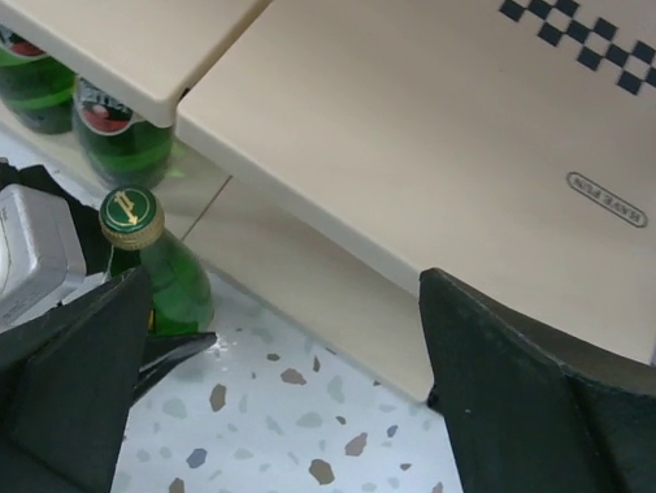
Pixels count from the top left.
Horizontally, the green bottle at pixel x=131, y=217 is offset from the gripper to the left.
